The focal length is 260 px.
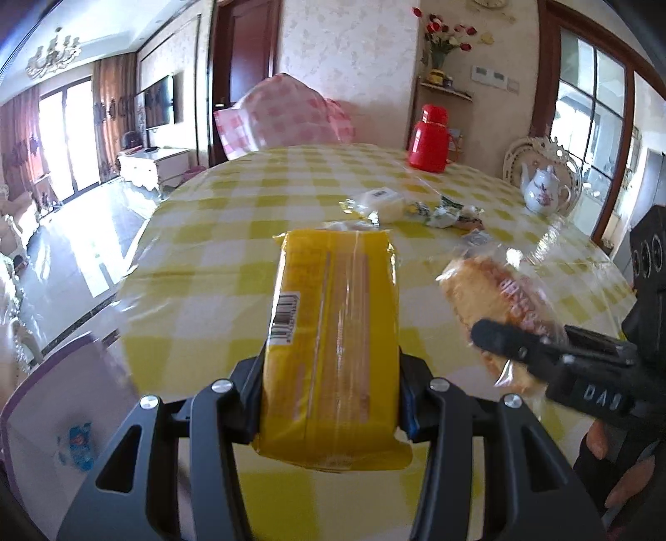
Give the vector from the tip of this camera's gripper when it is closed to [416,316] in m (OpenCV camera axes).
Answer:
(0.083, 0.007, 0.112)

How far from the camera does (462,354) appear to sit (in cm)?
20.6

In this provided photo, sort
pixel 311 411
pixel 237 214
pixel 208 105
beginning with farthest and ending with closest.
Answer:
pixel 208 105 > pixel 237 214 > pixel 311 411

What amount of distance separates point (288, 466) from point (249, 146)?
1.27 metres

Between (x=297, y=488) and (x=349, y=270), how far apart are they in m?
0.14

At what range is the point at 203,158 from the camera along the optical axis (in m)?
2.39

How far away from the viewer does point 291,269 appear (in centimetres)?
10.9

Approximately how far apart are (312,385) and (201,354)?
151 millimetres

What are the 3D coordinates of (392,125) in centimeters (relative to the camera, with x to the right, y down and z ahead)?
(34.1, -84.1, 125.9)

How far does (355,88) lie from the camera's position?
122.3cm

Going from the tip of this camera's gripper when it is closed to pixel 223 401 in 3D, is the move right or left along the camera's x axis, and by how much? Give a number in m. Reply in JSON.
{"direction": "left", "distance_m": 0.033}

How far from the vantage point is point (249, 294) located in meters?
0.25

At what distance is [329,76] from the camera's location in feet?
4.11

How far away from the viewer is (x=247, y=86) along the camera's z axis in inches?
67.16

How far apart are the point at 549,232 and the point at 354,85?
51.50 inches

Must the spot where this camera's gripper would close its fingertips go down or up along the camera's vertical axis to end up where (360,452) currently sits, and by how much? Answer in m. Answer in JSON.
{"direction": "down", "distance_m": 0.023}

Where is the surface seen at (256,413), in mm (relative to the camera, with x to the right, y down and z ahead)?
(-24, 44, 70)

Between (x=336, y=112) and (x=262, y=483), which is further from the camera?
(x=336, y=112)

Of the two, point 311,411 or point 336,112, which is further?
point 336,112

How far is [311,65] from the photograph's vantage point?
1260 millimetres

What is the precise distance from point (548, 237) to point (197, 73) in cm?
308.6

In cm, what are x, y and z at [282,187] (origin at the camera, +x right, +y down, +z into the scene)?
(-10.4, -17.8, 50.2)

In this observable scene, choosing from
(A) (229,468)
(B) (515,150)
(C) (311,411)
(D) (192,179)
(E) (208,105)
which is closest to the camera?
(A) (229,468)

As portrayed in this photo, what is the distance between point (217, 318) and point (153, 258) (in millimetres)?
158

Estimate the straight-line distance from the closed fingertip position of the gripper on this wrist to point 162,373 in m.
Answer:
0.15

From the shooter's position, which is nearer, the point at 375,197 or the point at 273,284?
the point at 273,284

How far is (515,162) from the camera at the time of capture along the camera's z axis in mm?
1137
